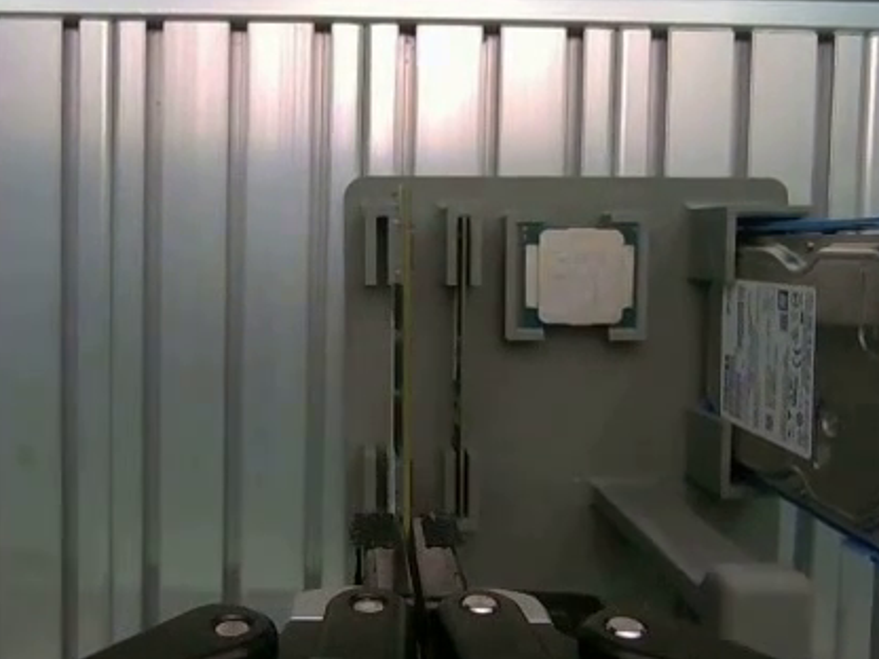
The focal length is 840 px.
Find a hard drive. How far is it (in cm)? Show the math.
Location: (852, 415)
Opposite edges: (853, 235), (853, 535)
Span in the image = 535 - 235 = 300 px
Real span ≈ 9.9 cm
Depth = focal length · real span / span in the image = 840 · 9.9 / 300 = 27.7 cm
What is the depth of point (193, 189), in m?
0.394
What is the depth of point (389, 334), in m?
0.387
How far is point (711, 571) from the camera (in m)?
0.266
